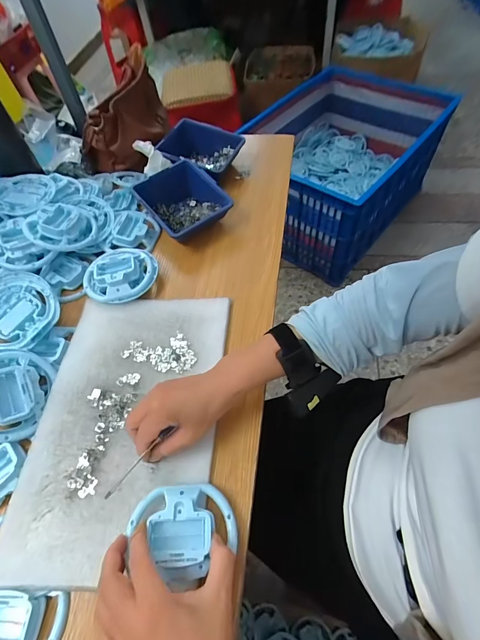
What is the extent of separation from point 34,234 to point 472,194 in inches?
68.12

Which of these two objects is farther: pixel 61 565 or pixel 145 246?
pixel 145 246

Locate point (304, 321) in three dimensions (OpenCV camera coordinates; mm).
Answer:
(70, 1, 373)

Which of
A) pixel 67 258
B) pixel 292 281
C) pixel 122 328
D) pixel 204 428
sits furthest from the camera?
pixel 292 281

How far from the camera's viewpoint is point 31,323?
0.456m

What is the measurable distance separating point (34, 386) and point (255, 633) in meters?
0.808

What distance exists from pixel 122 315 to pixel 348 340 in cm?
31.2

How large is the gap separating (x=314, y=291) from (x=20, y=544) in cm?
120.6

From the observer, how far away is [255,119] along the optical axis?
50.71 inches

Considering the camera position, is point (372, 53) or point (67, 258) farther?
point (372, 53)

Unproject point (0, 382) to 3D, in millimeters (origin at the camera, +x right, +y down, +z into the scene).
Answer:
(-278, 73, 395)

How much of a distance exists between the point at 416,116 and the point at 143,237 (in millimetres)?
1370

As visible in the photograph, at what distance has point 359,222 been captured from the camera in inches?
46.04

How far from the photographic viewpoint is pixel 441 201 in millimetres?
1516

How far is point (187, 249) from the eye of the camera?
56.4 centimetres

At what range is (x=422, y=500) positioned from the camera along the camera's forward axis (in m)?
0.265

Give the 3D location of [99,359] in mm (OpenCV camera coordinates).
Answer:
(-187, 52, 451)

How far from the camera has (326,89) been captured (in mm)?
1443

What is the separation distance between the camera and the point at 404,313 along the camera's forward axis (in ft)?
1.065

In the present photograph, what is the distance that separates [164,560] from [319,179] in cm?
150.6

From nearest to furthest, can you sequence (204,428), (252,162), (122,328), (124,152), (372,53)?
(204,428) → (122,328) → (124,152) → (252,162) → (372,53)

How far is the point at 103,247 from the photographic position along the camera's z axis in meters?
0.562

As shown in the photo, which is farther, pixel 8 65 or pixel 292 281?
pixel 8 65
